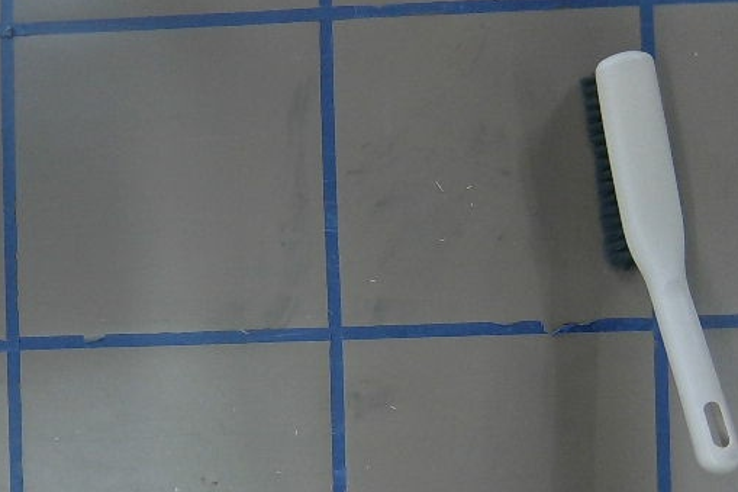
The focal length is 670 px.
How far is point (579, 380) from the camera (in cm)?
49.1
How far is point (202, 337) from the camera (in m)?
0.502
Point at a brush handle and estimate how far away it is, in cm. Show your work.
Position in the image: (708, 415)
Endpoints: (669, 282), (723, 472)
Size in the image = sqrt((723 - 669)^2 + (472 - 282)^2) = 198 px
Physical size ≈ 12.0 cm
Distance from the camera = focal length * physical size / size in the image = 670 * 12.0 / 198 = 40.6 cm
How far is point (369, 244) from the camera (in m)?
0.497
